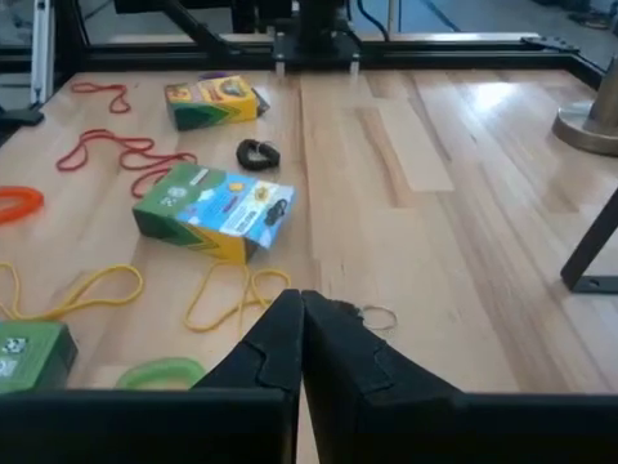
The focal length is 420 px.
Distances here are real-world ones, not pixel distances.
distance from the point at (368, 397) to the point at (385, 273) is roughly 10.0 in
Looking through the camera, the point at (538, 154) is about 17.8 in away.
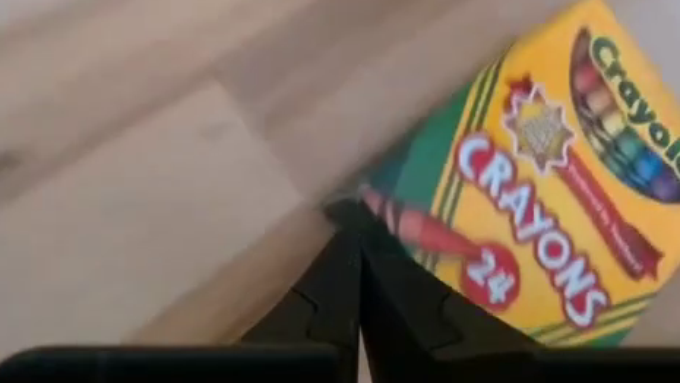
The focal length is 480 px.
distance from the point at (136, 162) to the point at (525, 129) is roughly 3.8 in
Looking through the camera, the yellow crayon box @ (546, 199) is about 4.7 in away.
